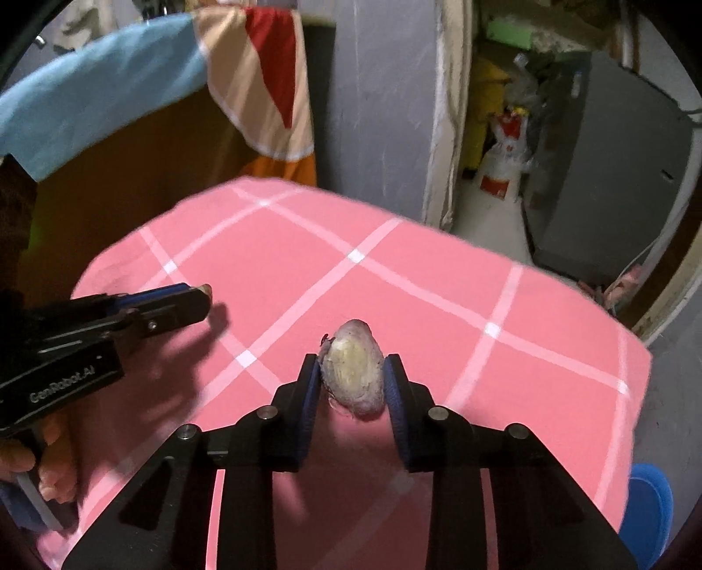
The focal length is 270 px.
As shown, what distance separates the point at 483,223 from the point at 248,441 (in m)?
1.229

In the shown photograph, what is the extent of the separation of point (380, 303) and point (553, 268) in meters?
1.017

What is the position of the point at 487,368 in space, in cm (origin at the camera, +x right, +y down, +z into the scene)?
(7.8, 4.2, 13.3)

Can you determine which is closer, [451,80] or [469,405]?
[469,405]

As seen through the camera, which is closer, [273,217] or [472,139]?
[273,217]

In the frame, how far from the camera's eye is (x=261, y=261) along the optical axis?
18.7cm

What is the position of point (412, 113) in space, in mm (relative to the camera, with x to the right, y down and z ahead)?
(124, -348, 430)

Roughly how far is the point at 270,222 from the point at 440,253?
13.8 cm

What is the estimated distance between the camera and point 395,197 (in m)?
0.596

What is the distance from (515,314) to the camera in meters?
0.154

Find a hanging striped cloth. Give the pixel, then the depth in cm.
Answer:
(263,88), 29.3 cm

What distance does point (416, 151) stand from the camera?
1.602 ft

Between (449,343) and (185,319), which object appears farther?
(449,343)

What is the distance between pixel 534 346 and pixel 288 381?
0.147m

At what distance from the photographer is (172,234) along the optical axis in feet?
0.651

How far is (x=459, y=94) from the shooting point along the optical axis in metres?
0.368

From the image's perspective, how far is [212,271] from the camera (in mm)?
180

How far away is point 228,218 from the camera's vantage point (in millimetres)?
214

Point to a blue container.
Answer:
(649, 504)

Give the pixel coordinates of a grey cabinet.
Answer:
[614,175]
